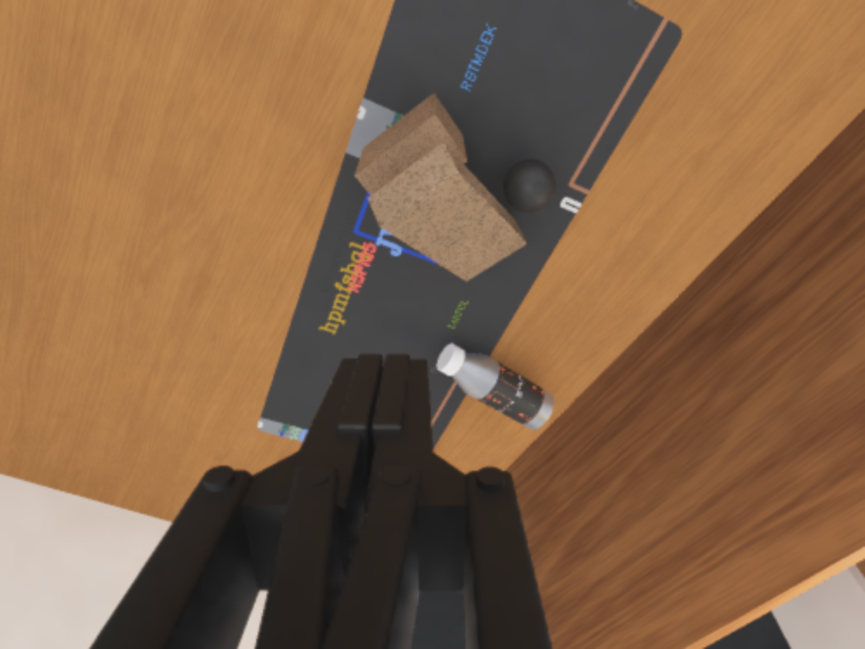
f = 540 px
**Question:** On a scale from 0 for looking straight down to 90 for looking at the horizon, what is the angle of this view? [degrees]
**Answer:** 35

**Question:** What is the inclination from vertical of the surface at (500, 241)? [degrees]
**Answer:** 53

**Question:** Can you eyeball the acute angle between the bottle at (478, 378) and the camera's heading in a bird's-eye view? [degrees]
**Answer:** 53

